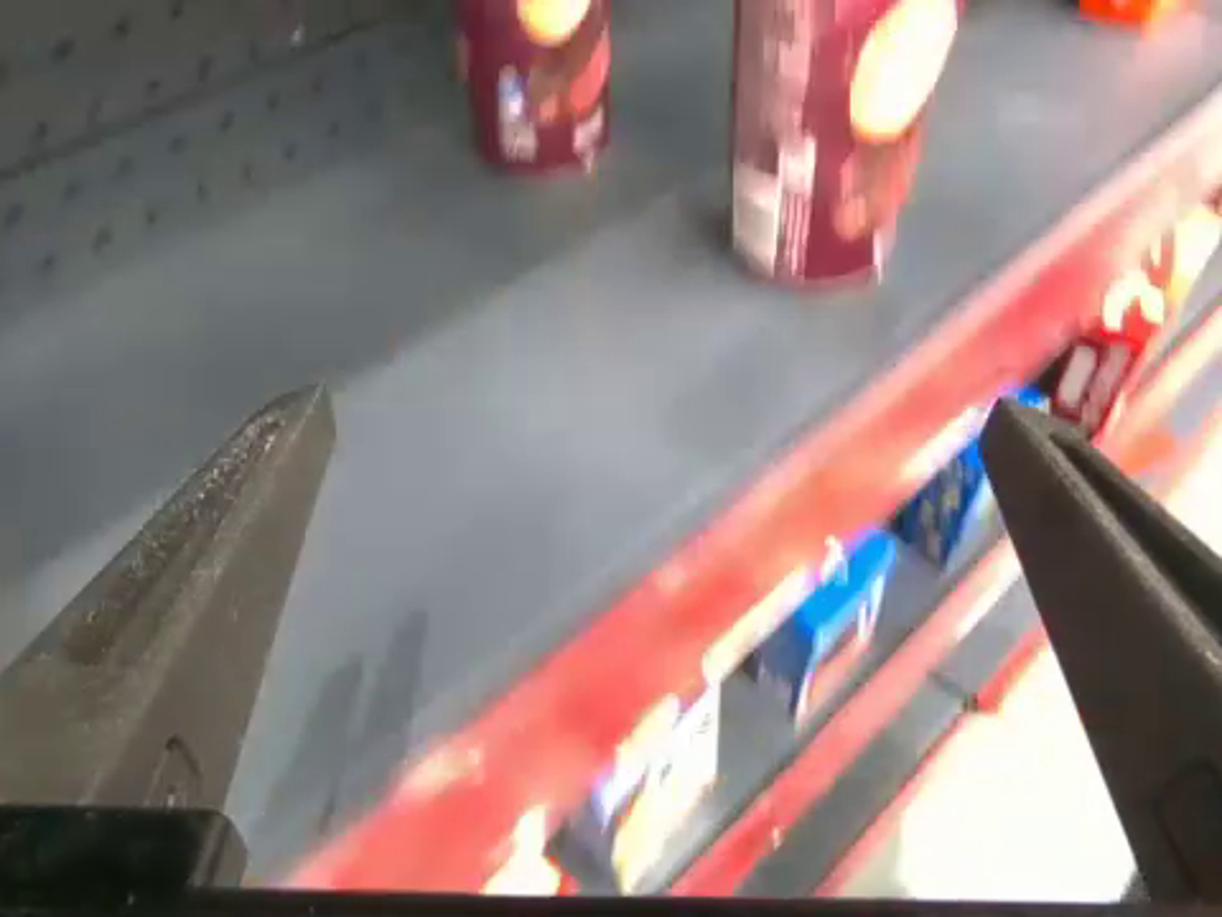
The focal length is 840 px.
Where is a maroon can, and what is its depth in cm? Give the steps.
Pixel: (535, 42)
Endpoints: (467, 85), (607, 85)
Apparent size = 607 - 467 = 140 px
Physical size: about 6.6 cm
Depth = focal length * physical size / apparent size = 840 * 6.6 / 140 = 39.6 cm
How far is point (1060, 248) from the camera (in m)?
0.361
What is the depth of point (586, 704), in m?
0.248
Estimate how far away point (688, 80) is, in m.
0.480
